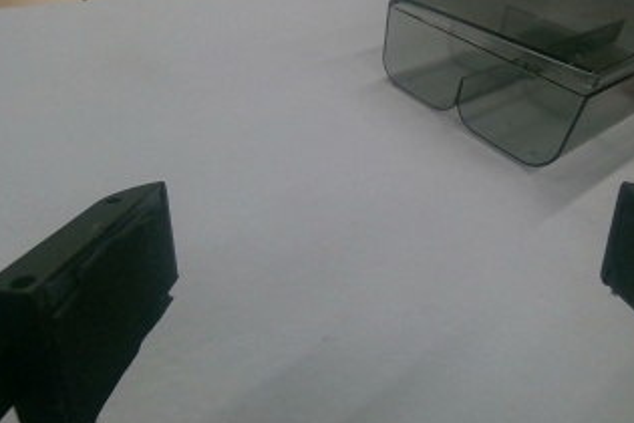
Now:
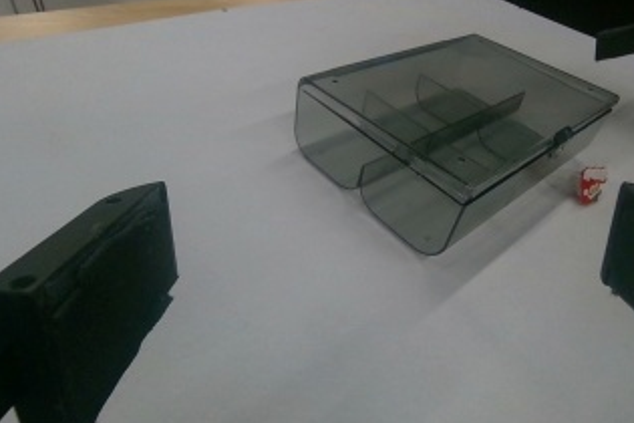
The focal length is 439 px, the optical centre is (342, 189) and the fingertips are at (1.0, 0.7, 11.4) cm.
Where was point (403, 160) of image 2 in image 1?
[513, 60]
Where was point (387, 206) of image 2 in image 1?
[488, 123]
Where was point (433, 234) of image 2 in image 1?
[540, 149]
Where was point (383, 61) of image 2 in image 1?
out of view
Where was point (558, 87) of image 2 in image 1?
out of view
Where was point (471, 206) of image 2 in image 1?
[593, 101]
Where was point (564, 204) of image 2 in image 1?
out of view
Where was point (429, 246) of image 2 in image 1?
[538, 158]
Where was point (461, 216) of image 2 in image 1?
[582, 110]
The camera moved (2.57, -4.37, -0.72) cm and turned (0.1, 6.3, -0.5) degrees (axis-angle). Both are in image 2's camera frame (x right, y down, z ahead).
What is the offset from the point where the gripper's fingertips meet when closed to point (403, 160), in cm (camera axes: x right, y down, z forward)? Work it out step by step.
In image 1: (513, 60)
Lens distortion: small
With the camera's turn undone = (513, 60) rotated by (-0.1, -6.3, 0.5) degrees = (460, 67)
Shift in y = 67 - 160 = -93 px
Pixels from centre = 67 - 189 = -122 px
Depth = (focal length * move down - pixels from centre * move ahead) / shift = (439 * (-4.37) - (-122) * (-0.72)) / (-93) = (-1918.43 - 87.84) / (-93) = -2006.27 / (-93) = 21.6 cm
Right of the camera = (x - centre x) * depth / focal length = (403 - 342) * 21.6 / 439 = 3.0 cm
Down from the camera = (y - centre y) * depth / focal length = (160 - 189) * 21.6 / 439 = -1.4 cm
From the fingertips = (right, down, depth) - fingertips = (3.0, -1.4, 21.6) - (1.0, 0.7, 11.4) = (2.0, -2.1, 10.2) cm
Between the fingers? no
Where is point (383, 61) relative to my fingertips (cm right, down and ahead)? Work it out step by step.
In image 1: out of view, so can't triangulate
Estimated depth ≈ 28.7 cm
Right of the camera = (x - centre x) * depth / focal length = (383 - 342) * 28.7 / 439 = 2.7 cm
Down from the camera = (y - centre y) * depth / focal length = (61 - 189) * 28.7 / 439 = -8.4 cm
From the fingertips = (right, down, depth) - fingertips = (2.7, -8.4, 28.7) - (1.0, 0.7, 11.4) = (1.7, -9.1, 17.3) cm
Between the fingers? no
